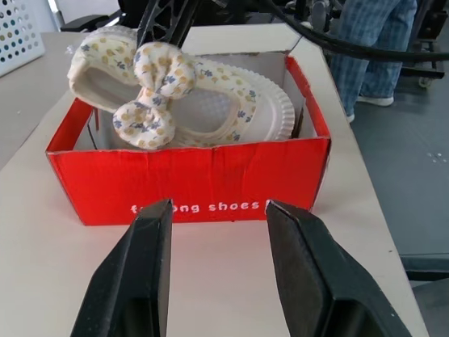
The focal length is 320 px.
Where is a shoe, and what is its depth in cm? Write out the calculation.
Position in the image: (168, 97)
Endpoints: (164, 147), (195, 57)
Span in pixels = √((195 − 164)² + (147 − 57)²) = 95 px
Physical span ≈ 6.2 cm
Depth = focal length × physical span ÷ span in pixels = 320 × 6.2 ÷ 95 = 20.9 cm
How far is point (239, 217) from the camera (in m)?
0.25
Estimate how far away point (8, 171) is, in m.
0.34
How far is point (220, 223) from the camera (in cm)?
25.8
